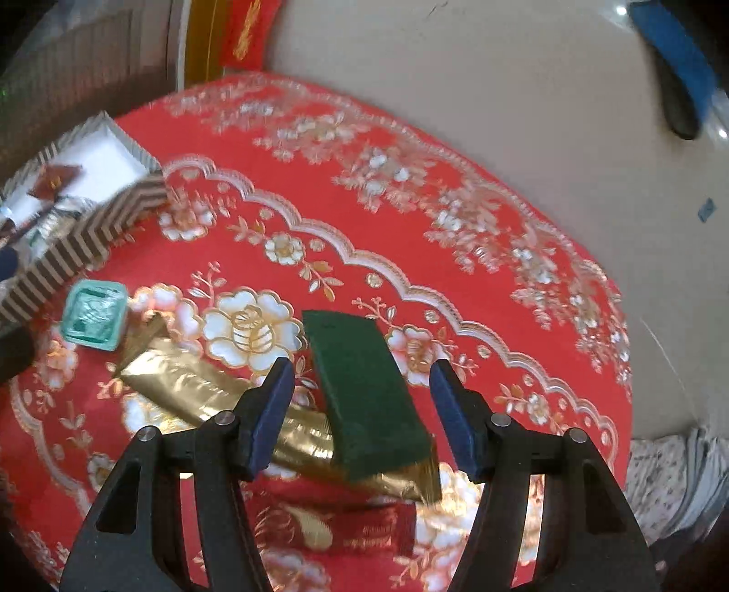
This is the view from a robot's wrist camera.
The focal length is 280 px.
Along the viewing direction, how far away is the spot at pixel (545, 135)? Give it in m. Roughly is fine. Digits only.
Answer:
0.30
Along the viewing direction, how far away is the spot at pixel (336, 412)? Give it in m. Roughly is fine. Digits only.
Answer:
0.12
Along the viewing direction, how far away is the spot at pixel (273, 261)? Give it in m. Roughly is fine. Digits only.
Answer:
0.18
Along the viewing direction, how far away is the spot at pixel (287, 451)? Give it in m. Roughly is fine. Digits only.
Answer:
0.11
Along the viewing direction, how far away is the spot at pixel (573, 357)? Give it in m. Roughly is fine. Digits only.
Answer:
0.22
Along the viewing direction, how far away is the spot at pixel (486, 142)? Give it in m. Roughly is fine. Digits only.
Answer:
0.36
